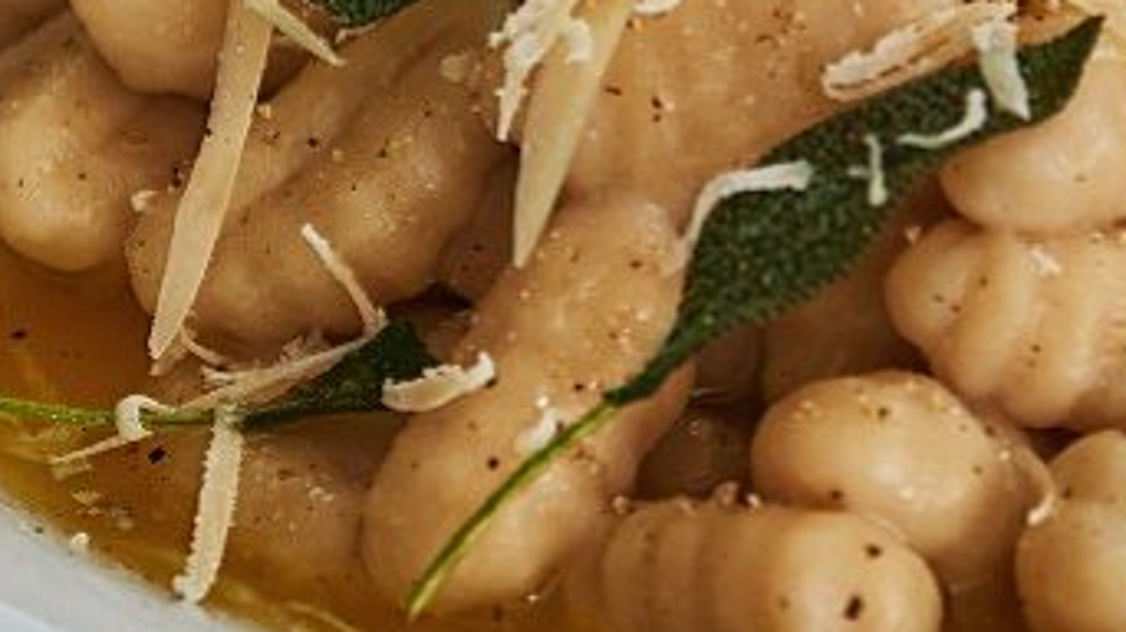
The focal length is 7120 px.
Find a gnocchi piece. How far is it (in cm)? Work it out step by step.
Pixel: (525, 403)
Edges: (396, 604), (656, 212)
Apparent span = sqrt((656 - 396)**2 + (604 - 212)**2) = 470 px
True span ~ 3.5 cm
Depth = focal length * true span / apparent span = 7120 * 3.5 / 470 = 53.0 cm
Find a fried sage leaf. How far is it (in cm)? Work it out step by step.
Pixel: (795, 235)
Edges: (403, 604), (1091, 18)
Apparent span = sqrt((1091 - 403)**2 + (604 - 18)**2) = 904 px
True span ~ 6.8 cm
Depth = focal length * true span / apparent span = 7120 * 6.8 / 904 = 53.6 cm
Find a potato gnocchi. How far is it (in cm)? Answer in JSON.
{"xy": [781, 4], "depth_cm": 53.9}
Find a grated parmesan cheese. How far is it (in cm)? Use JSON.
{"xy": [238, 57], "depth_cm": 55.2}
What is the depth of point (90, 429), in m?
0.549
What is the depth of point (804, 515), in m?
0.522
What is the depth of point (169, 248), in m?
0.551
